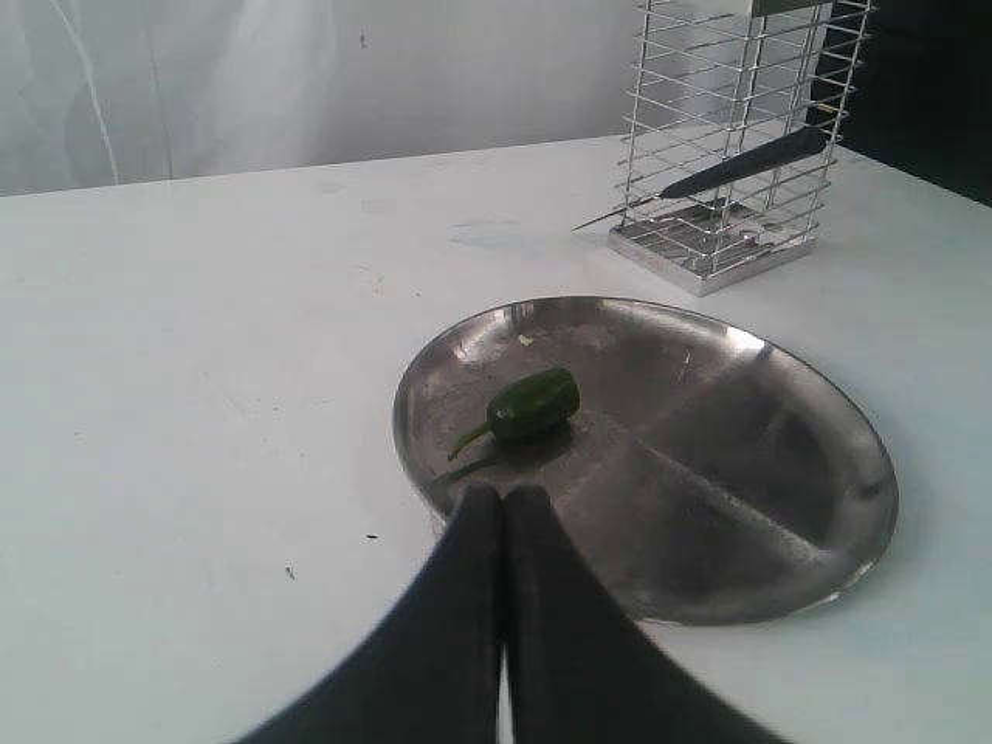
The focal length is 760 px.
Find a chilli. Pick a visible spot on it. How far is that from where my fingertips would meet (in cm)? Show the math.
Where the fingertips would meet: pixel (504, 540), depth ≈ 12.0 cm
Chilli: pixel (530, 405), depth ≈ 39.2 cm
Ahead = object depth - fingertip depth = 39.2 - 12.0 = 27.2 cm
Right of the fingertips ≈ 1.7 cm
Down from the fingertips ≈ 0.3 cm
Distance = √(ahead² + right² + down²) = √(27.2² + 1.7² + 0.3²) = 27.3 cm
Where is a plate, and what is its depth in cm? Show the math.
Pixel: (729, 496)
Edge pixels: (432, 338), (871, 570)
Apparent size = √((871 - 432)² + (570 - 338)²) = 497 px
True size ≈ 25.4 cm
Depth = focal length × true size / apparent size = 760 × 25.4 / 497 = 38.8 cm
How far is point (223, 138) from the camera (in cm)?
75.2
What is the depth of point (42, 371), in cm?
42.9
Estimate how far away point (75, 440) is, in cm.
37.8
